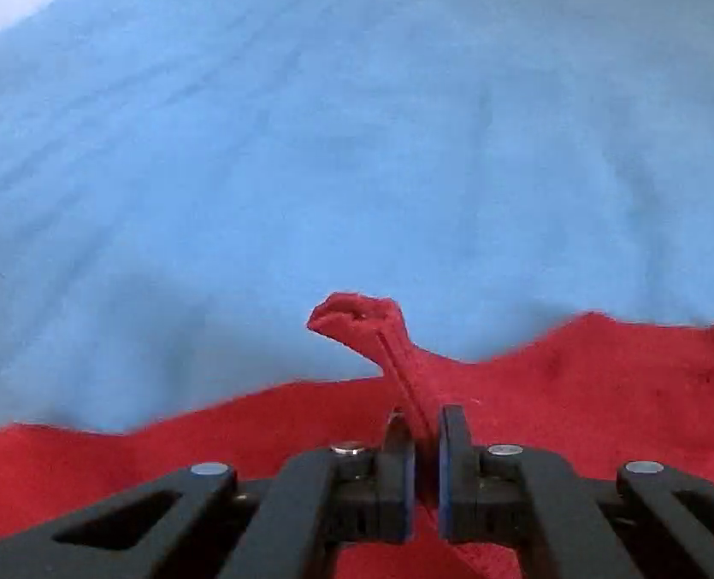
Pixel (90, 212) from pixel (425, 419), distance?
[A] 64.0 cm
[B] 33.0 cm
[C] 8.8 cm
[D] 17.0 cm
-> B
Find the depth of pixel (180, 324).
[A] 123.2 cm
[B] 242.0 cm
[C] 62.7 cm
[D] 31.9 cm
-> D
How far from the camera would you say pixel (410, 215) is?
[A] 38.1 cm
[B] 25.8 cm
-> A
